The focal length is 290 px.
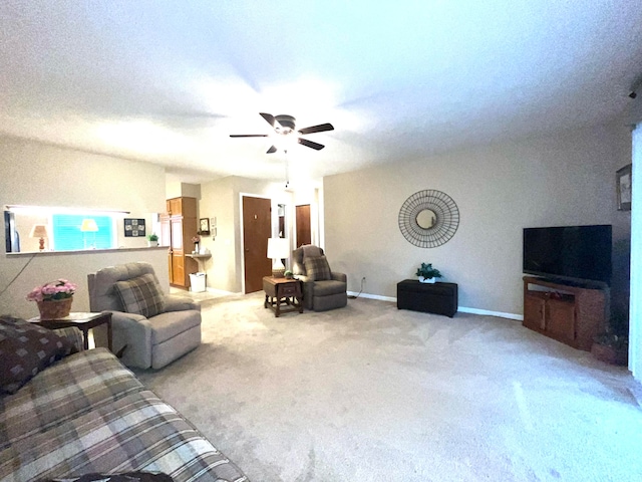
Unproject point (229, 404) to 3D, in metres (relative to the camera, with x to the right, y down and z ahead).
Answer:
(-0.69, 1.23, 2.17)

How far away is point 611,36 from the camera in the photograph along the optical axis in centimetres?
187

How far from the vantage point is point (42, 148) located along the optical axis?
378cm

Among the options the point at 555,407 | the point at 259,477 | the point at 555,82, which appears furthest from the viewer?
the point at 555,82

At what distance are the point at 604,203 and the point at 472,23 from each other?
124 inches

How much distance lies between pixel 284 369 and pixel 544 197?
3974mm

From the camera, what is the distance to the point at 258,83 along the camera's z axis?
2371 mm

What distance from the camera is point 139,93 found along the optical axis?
2510 mm

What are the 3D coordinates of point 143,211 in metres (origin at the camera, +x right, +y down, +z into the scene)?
(-2.97, -0.50, 4.82)

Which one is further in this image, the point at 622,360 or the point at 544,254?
the point at 544,254

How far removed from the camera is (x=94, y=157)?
4250 mm

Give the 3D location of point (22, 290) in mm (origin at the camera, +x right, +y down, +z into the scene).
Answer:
(-3767, 627, 3623)

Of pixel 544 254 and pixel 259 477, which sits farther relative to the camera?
pixel 544 254

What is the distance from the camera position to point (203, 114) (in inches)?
116

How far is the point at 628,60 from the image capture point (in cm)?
215

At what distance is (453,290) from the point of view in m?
4.31

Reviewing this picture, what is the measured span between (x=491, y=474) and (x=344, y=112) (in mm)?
3017

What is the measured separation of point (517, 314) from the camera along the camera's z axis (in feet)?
13.5

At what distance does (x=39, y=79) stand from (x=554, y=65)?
400cm

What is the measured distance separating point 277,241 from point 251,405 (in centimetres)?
283

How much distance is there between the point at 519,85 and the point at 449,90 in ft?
1.88

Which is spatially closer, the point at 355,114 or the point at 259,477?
the point at 259,477

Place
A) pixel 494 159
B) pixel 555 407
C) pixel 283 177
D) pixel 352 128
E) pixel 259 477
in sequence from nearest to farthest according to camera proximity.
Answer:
1. pixel 259 477
2. pixel 555 407
3. pixel 352 128
4. pixel 494 159
5. pixel 283 177
